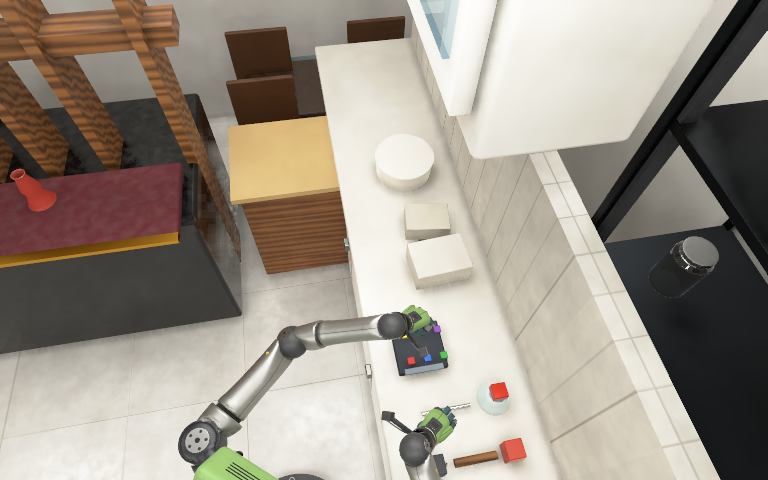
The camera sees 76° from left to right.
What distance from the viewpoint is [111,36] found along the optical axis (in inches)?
67.22

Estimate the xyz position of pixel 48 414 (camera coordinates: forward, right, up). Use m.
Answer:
(2.520, -1.718, -0.893)

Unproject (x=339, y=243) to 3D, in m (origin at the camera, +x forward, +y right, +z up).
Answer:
(2.831, -0.256, -0.020)

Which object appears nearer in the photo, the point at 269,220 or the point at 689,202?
the point at 689,202

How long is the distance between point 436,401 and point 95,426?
1.86 m

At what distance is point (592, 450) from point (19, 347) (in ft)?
9.30

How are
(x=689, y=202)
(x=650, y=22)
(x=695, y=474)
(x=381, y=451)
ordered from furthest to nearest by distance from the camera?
1. (x=381, y=451)
2. (x=689, y=202)
3. (x=695, y=474)
4. (x=650, y=22)

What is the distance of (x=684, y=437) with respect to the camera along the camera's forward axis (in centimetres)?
105.9

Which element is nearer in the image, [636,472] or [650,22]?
[650,22]

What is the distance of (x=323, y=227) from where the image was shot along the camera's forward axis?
2664mm

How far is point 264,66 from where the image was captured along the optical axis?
3.09m

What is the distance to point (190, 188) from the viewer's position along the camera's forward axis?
2.17 metres

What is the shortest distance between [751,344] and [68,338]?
302.1 cm

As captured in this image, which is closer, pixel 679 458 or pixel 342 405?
pixel 679 458

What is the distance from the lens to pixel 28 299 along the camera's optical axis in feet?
7.43

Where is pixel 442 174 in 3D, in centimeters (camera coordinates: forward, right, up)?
(224.8, 26.7, 29.9)

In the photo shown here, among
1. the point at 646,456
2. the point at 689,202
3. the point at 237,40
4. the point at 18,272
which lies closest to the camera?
the point at 646,456

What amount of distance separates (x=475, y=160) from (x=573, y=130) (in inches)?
37.44

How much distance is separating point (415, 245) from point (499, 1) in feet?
3.93

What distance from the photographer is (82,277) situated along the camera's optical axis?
2197 millimetres

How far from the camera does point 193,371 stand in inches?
104.63

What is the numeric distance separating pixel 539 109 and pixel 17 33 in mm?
1690

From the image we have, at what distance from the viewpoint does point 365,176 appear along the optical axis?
2.23 metres
